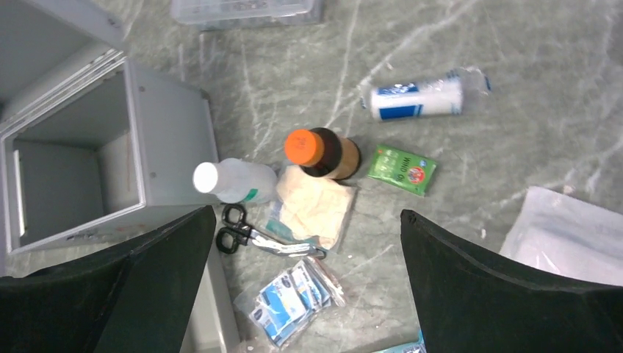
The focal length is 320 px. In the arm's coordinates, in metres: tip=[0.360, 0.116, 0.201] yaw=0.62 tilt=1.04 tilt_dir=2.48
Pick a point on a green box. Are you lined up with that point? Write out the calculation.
Green box: pixel (401, 168)
Going straight down, the gripper lands at: (394, 211)
Error right in the image ≈ 0.012 m
Error up in the image ≈ 0.039 m
Image right, in the arm's axes = (cos(yaw), sin(yaw)) = (cos(0.62), sin(0.62)) = (0.814, 0.581)
Image up, in the arm's axes = (-sin(yaw), cos(yaw)) = (-0.581, 0.814)
Move = error right · image right + error up · image up = 0.012 · (0.814, 0.581) + 0.039 · (-0.581, 0.814) = (-0.013, 0.039) m
Goal = tip + move = (0.360, 0.116) + (-0.013, 0.039) = (0.347, 0.155) m
Distance to move = √((-0.013)² + 0.039²) = 0.041 m
Lined up (within 0.02 m)? 0.041 ≥ 0.02, so no
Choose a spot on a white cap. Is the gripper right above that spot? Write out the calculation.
White cap: pixel (206, 170)
Going straight down, the gripper lands at: (394, 211)
Error right in the image ≈ -0.149 m
Error up in the image ≈ 0.036 m
Image right, in the arm's axes = (cos(yaw), sin(yaw)) = (cos(0.62), sin(0.62)) = (0.814, 0.581)
Image up, in the arm's axes = (-sin(yaw), cos(yaw)) = (-0.581, 0.814)
Move = error right · image right + error up · image up = -0.149 · (0.814, 0.581) + 0.036 · (-0.581, 0.814) = (-0.142, -0.057) m
Goal = tip + move = (0.360, 0.116) + (-0.142, -0.057) = (0.218, 0.059) m
Distance to move = √((-0.142)² + (-0.057)²) = 0.153 m
Lined up (within 0.02 m)? 0.153 ≥ 0.02, so no
